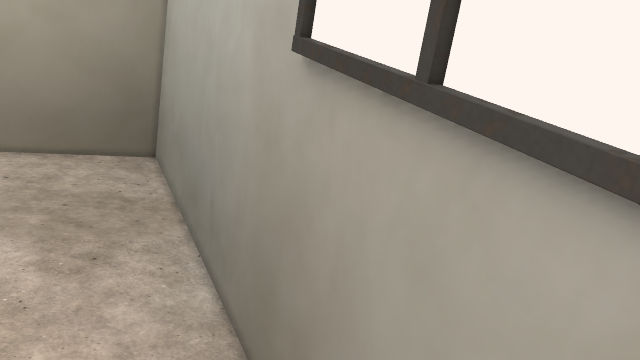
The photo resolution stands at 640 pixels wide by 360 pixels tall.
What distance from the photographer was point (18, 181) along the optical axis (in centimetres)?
240.8

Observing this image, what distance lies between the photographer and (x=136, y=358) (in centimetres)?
145.3

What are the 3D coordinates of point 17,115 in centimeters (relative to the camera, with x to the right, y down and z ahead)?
(-135.3, -28.8, 268.8)

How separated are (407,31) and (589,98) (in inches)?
13.61

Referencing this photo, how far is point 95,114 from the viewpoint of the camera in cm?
281.2

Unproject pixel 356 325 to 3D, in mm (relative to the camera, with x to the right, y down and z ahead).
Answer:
(60, 238, 982)

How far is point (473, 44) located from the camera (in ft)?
2.34

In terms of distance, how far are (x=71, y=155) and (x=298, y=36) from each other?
2.00m

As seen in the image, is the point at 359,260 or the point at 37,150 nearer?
the point at 359,260

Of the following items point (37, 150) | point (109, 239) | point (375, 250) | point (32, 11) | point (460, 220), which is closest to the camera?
point (460, 220)

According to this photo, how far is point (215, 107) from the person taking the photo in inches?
74.29

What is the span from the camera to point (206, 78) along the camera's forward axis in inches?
79.14

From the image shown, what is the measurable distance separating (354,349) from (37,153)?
89.57 inches

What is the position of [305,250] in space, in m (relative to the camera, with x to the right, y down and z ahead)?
(-0.029, 0.139, 1.188)

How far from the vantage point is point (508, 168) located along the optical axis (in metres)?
0.66

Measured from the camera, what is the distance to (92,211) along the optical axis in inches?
88.24

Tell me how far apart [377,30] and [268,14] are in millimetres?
570

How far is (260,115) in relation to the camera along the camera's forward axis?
1469 millimetres

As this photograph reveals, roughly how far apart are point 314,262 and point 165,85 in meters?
1.86

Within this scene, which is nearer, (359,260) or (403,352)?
(403,352)

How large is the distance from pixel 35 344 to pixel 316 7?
3.391 feet

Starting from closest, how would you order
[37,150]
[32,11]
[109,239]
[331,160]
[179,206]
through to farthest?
1. [331,160]
2. [109,239]
3. [179,206]
4. [32,11]
5. [37,150]

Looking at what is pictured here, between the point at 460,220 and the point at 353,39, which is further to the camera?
the point at 353,39
